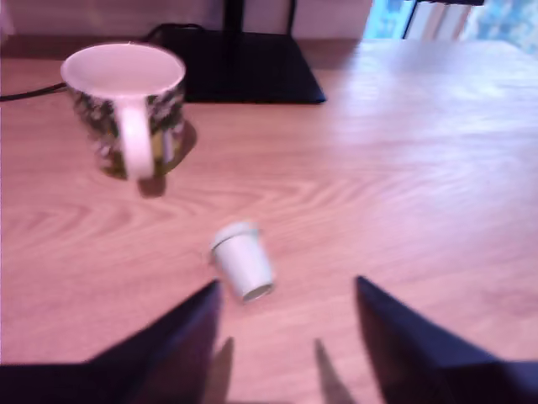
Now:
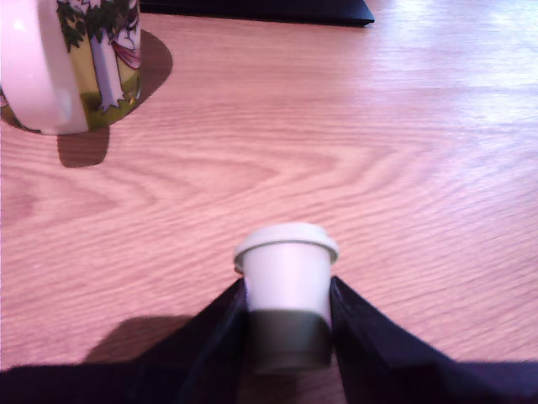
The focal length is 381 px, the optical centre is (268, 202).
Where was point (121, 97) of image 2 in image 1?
[172, 158]
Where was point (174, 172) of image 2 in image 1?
[203, 199]
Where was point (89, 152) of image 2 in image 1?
[155, 190]
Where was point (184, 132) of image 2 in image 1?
[207, 176]
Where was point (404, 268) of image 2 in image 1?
[334, 245]
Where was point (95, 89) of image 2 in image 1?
[161, 155]
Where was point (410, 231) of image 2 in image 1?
[340, 227]
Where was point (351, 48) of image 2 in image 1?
[311, 119]
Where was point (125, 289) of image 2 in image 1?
[184, 257]
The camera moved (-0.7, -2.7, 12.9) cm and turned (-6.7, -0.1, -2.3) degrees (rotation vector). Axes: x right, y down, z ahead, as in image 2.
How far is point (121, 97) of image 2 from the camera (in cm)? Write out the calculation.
Match in image 1: (172, 158)
Lens distortion: small
Without the rotation = (172, 158) rotated by (6.7, 0.1, 2.3) degrees = (173, 108)
Shift in x = 173 - 121 = 52 px
Pixels from centre = 173 - 268 = -95 px
Depth = (focal length * move right - pixels from centre * move ahead) / shift = (381 * (-0.7) - (-95) * 12.9) / 52 = (-266.7 - (-1225.5)) / 52 = 958.8 / 52 = 18.4 cm
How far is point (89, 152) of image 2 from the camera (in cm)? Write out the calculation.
Match in image 1: (155, 190)
Lens distortion: small
Without the rotation = (155, 190) rotated by (6.7, 0.1, 2.3) degrees = (156, 140)
Shift in x = 156 - 89 = 67 px
Pixels from centre = 156 - 268 = -112 px
Depth = (focal length * move right - pixels from centre * move ahead) / shift = (381 * (-0.7) - (-112) * 12.9) / 67 = (-266.7 - (-1444.8)) / 67 = 1178.1 / 67 = 17.6 cm
